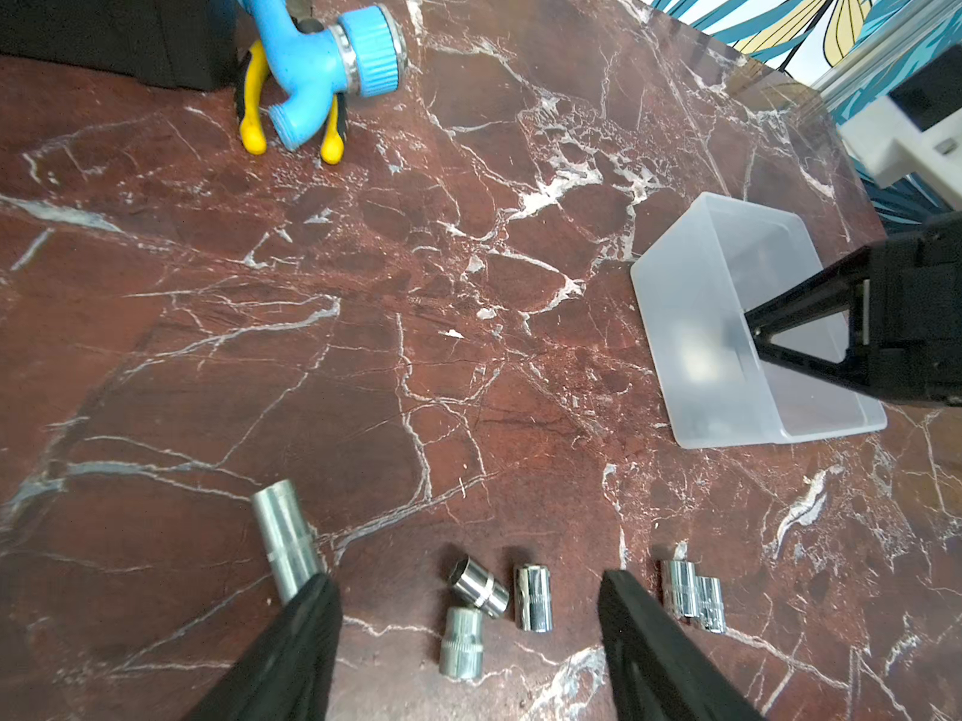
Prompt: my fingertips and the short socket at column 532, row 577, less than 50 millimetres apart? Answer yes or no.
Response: no

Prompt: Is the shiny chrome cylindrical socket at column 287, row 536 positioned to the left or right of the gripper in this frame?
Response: left

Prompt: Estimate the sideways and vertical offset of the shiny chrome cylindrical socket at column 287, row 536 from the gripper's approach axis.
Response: left by 71 millimetres, down by 41 millimetres

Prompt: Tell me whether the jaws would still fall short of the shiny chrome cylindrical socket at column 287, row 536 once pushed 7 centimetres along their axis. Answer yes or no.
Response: no

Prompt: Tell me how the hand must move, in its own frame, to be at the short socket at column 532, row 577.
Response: right by 30 millimetres, down by 85 millimetres, forward by 65 millimetres

